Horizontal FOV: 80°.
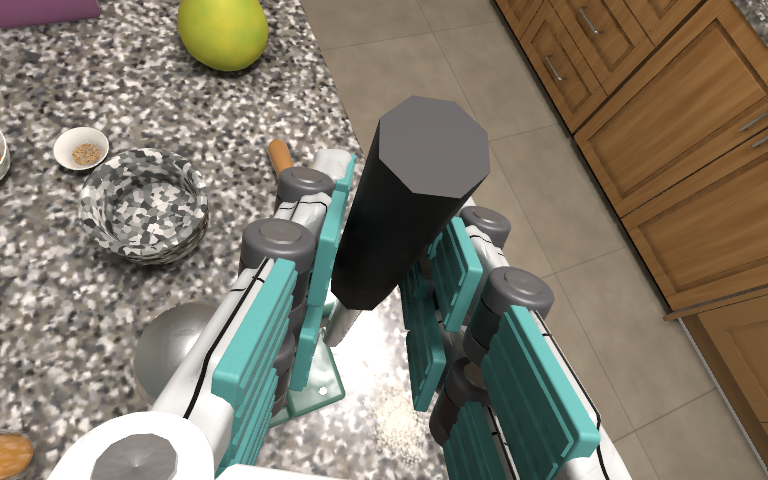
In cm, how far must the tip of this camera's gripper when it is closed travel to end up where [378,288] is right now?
1.4

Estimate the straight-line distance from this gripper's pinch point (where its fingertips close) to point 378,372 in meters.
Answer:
0.573

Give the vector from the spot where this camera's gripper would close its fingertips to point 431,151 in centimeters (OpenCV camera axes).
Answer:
(1.2, -2.2, -5.2)

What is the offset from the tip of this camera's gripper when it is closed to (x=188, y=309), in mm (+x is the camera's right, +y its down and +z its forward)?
(-156, 52, 223)

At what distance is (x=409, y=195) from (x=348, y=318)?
0.471 feet

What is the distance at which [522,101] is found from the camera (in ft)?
6.714

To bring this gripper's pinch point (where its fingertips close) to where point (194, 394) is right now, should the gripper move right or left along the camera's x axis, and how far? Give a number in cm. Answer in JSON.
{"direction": "left", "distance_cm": 2.4}

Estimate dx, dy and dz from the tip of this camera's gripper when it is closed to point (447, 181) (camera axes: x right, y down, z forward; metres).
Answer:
(0.015, -0.016, -0.054)

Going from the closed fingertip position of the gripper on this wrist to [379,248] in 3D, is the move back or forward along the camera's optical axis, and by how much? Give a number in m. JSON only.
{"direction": "back", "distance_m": 0.027}

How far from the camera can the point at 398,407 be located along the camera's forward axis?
0.675 m

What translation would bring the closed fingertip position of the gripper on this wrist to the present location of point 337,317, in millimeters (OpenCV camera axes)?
(-22, 36, 86)

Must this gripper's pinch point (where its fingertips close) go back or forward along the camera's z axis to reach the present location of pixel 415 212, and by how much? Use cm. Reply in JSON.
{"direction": "back", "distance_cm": 4.8}

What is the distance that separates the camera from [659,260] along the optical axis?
170.5cm

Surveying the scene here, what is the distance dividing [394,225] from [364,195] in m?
0.010

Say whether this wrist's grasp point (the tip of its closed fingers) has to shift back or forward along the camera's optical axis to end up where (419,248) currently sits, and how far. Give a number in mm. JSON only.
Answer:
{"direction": "back", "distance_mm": 28}

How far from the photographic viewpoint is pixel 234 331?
0.068 metres

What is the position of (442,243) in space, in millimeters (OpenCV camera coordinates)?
(16, 1, 129)

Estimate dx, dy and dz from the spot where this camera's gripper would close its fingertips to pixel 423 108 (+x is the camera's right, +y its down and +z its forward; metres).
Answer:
(0.010, -0.032, -0.048)

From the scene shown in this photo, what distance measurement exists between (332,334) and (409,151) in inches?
7.66

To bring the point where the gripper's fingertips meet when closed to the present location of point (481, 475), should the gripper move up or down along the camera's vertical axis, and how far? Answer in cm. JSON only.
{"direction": "down", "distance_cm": 4.3}
